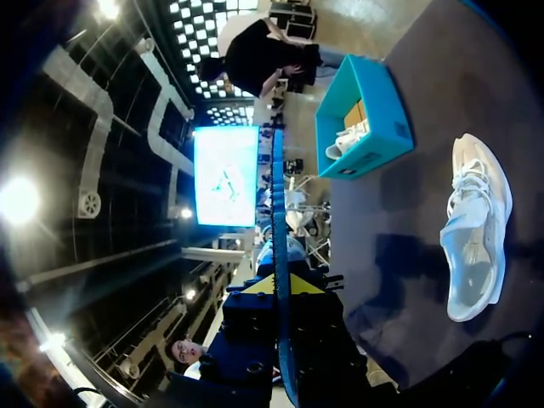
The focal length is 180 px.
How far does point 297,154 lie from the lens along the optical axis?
5276 mm

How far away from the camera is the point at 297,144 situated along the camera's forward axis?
5.23 m

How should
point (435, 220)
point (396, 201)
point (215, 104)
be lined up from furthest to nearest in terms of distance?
point (215, 104)
point (396, 201)
point (435, 220)

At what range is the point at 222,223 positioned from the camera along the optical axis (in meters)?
1.83

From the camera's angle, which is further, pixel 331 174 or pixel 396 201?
pixel 331 174

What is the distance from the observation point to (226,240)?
6.42 m

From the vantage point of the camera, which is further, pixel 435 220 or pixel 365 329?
pixel 365 329

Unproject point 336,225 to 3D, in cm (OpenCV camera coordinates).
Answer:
(25.3, 8.1, 83.8)

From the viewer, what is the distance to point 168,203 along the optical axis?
5151mm

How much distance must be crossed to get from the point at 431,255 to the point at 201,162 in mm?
1802

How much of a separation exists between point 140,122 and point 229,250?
5.20 metres

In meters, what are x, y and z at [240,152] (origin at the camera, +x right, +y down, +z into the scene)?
(-0.404, -0.532, 1.598)

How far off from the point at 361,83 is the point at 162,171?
6147 millimetres

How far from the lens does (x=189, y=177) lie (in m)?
6.07

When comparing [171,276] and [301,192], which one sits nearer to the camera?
[301,192]

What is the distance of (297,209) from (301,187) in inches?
69.09

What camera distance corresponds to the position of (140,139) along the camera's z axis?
364.2 cm

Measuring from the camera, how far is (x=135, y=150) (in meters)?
3.54

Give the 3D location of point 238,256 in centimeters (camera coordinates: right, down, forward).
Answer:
(-159.7, 166.5, 601.0)

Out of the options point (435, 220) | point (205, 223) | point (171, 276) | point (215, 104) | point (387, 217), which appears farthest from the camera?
point (215, 104)

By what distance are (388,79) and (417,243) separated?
0.46m

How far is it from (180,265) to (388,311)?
6865mm

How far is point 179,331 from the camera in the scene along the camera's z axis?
4.73 meters
